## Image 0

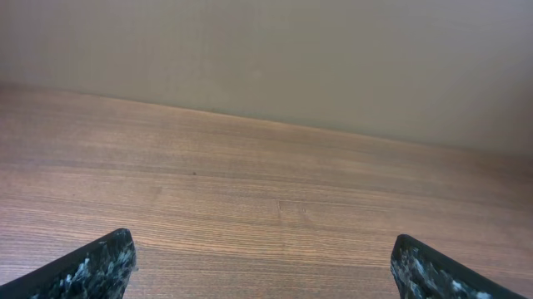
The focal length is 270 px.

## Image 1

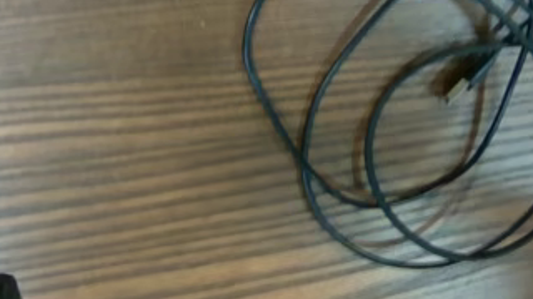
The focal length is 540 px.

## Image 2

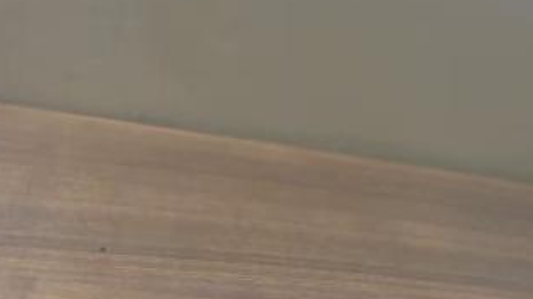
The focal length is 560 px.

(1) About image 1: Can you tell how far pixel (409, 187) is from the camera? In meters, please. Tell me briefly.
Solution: Depth: 0.285 m.
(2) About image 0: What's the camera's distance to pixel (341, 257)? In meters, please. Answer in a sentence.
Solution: The depth is 0.320 m.
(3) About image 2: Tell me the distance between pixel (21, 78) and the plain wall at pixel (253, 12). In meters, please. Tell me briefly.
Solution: approx 0.253 m
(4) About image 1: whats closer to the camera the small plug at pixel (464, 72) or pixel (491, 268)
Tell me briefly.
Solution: the small plug at pixel (464, 72)
